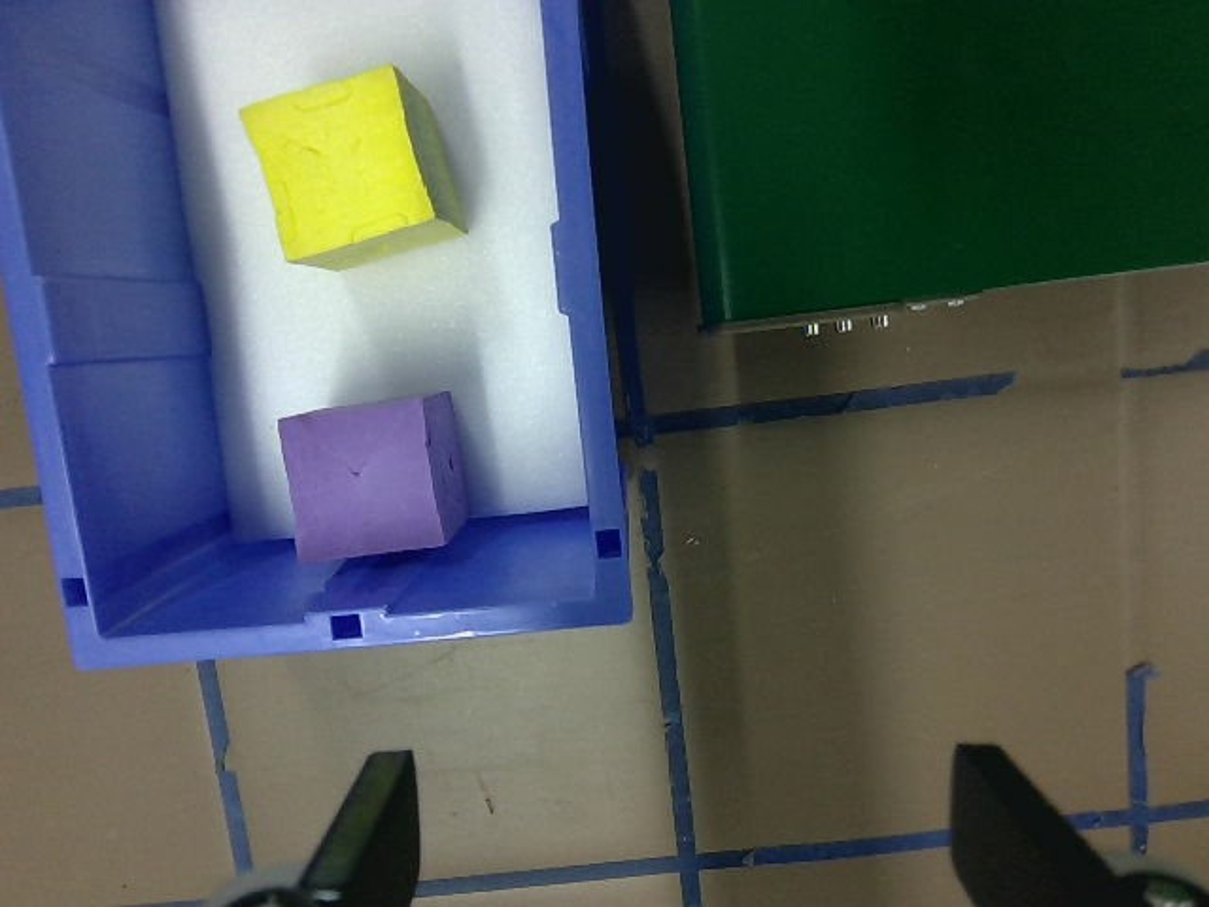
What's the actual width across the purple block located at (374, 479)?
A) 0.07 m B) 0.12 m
A

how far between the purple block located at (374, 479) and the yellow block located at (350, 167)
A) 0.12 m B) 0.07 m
A

